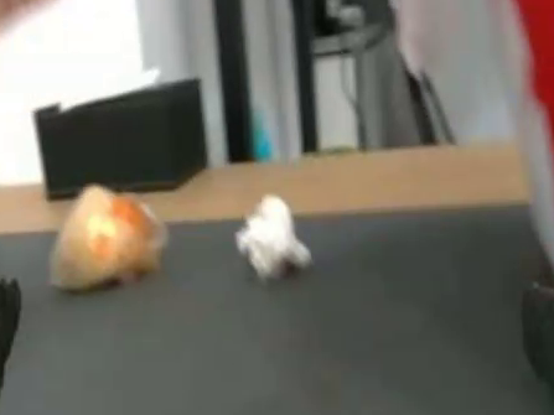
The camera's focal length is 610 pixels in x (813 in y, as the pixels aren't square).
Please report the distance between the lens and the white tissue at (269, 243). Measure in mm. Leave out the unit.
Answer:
452
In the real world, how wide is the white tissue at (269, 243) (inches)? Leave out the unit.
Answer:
1.7
